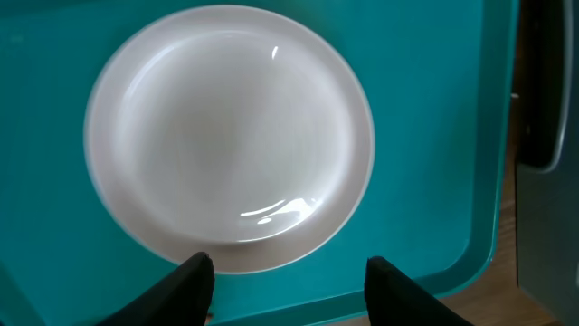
What would it take, sideways and vertically, for the arm to point at the teal tray at <427, 49>, in centimeters? Round it. Answer: Needs 10 centimetres to the right and 5 centimetres up to point at the teal tray at <427, 49>.
What distance is the white plate at <230, 129> from the robot's fingertips, in centimeters? Round it. Answer: It's 13 centimetres.
If the gripper moves 40 centimetres in the direction it points, is it still short of the teal tray at <427, 49>, or not? Reply YES or NO. Answer: NO
